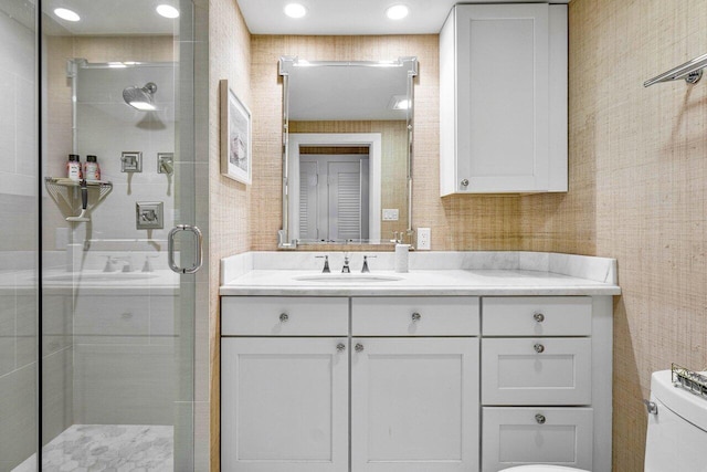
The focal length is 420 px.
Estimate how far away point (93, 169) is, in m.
1.004
